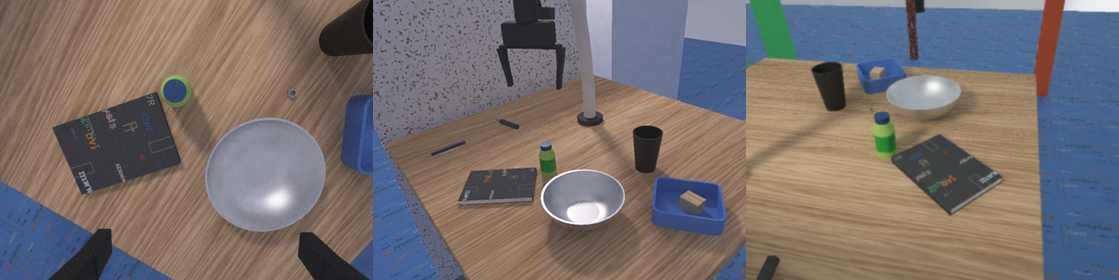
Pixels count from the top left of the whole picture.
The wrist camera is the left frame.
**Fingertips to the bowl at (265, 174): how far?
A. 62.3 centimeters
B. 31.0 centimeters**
B.

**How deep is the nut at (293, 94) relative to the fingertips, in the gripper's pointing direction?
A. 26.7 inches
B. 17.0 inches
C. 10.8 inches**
C.

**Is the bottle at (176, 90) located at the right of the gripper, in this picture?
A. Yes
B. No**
B.

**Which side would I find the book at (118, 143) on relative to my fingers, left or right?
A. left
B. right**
A.

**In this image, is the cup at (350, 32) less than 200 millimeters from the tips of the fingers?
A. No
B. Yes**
A.

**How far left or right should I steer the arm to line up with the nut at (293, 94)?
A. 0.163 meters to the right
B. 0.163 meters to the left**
A.

